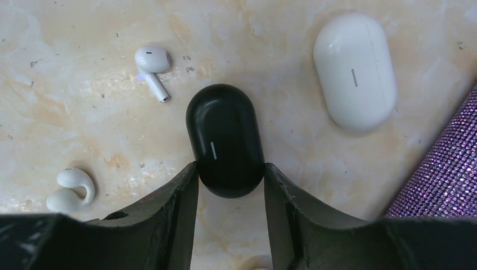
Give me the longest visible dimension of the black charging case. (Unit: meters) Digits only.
0.065
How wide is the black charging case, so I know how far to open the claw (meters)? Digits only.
0.038
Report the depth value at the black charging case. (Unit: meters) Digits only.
0.130
